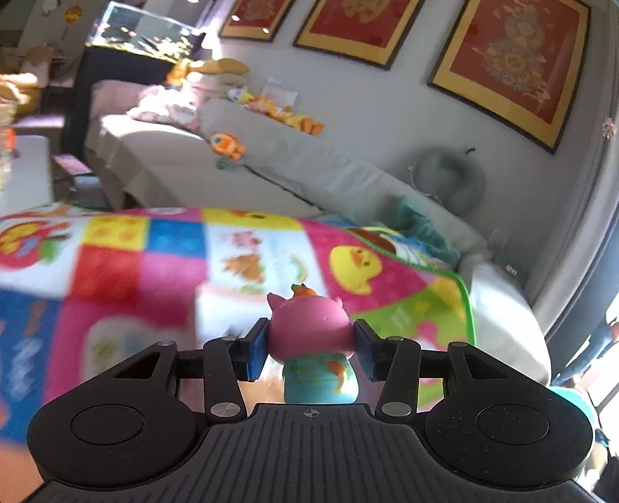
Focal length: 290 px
the point at (481,171) depth value - 42.0 inches
deeper object, the play mat located at (163,248) vs the little pink toy located at (310,329) - the play mat
closer one (the point at (111,102), the point at (435,54)) - the point at (435,54)
the point at (241,231) depth estimate - 19.3 inches
sensor-to-point at (295,204) distance - 46.3 inches
the point at (491,94) z distance from camera - 38.6 inches
